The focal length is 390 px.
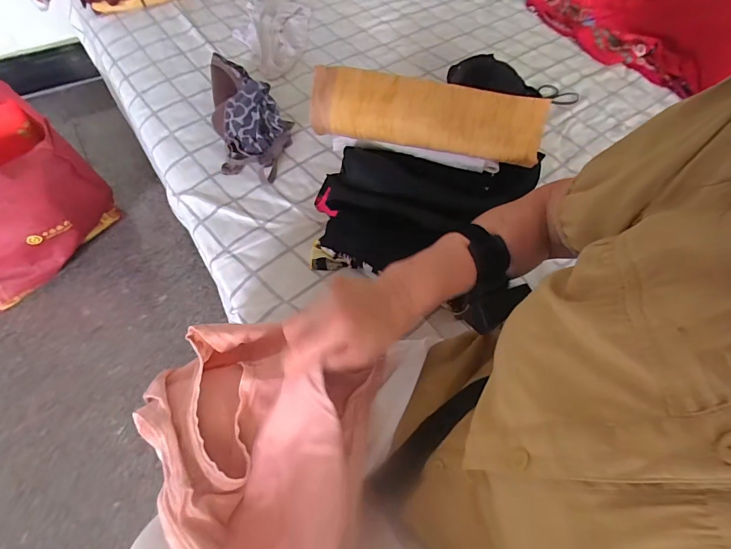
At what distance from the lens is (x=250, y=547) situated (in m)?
0.32

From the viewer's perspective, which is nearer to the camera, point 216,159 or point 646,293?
point 646,293

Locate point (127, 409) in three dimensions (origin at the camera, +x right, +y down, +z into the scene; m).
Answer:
(-0.502, 0.285, 0.816)

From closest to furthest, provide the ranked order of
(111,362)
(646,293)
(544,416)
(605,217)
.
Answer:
(646,293) → (544,416) → (605,217) → (111,362)

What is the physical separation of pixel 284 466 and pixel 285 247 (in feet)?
1.08

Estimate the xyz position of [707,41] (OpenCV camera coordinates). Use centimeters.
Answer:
(77.4, -52.6, 87.6)

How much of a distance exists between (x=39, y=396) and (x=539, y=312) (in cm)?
103.3

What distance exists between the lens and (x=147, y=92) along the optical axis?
0.77m

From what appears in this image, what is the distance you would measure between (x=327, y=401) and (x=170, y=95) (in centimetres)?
73.3

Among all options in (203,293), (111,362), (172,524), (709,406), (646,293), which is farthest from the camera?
(203,293)

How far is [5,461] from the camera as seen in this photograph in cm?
77.9

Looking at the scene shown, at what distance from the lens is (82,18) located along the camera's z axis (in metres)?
0.97

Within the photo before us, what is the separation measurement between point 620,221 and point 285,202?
483mm

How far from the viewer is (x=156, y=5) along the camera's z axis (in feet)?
3.11

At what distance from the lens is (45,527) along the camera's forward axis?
2.368ft

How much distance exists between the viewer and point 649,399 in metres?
0.17

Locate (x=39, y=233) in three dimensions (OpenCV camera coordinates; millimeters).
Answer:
(-745, -93, 885)

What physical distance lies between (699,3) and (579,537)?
1.33 m

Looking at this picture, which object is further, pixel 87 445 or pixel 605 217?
pixel 87 445

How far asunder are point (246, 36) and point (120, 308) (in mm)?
709

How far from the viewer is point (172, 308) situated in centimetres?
96.1

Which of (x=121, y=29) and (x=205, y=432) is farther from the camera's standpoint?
(x=121, y=29)

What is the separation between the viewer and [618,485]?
0.17m
